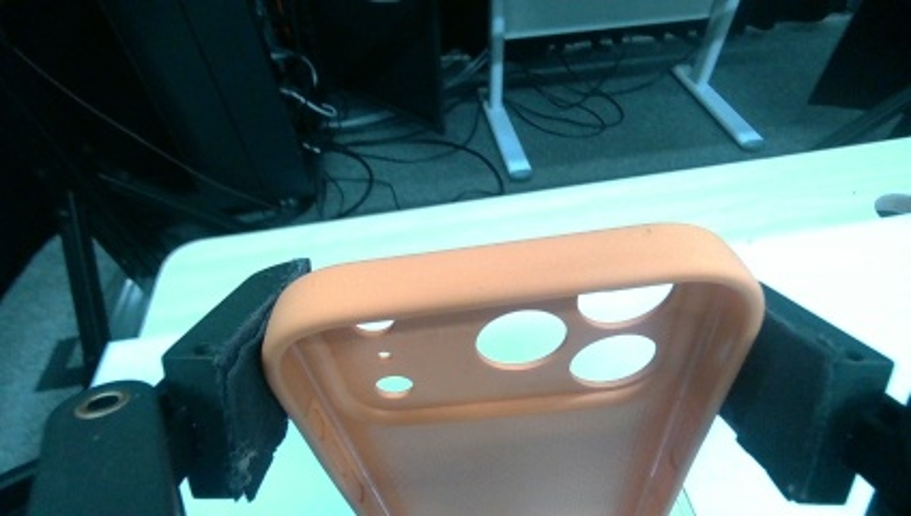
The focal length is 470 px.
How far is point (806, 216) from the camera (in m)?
0.345
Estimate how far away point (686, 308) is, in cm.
7.4
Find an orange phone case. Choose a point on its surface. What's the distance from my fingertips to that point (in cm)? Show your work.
Where the fingertips would meet: at (495, 289), depth: about 11.4 cm
Orange phone case: at (450, 428), depth: about 9.1 cm
Forward = object depth - fingertip depth = 9.1 - 11.4 = -2.3 cm
Right of the fingertips: about -1.1 cm
Down from the fingertips: about 2.6 cm
Total distance = sqrt(forward^2 + right^2 + down^2) = sqrt((-2.3)^2 + (-1.1)^2 + 2.6^2) = 3.6 cm
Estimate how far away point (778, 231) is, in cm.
33.6
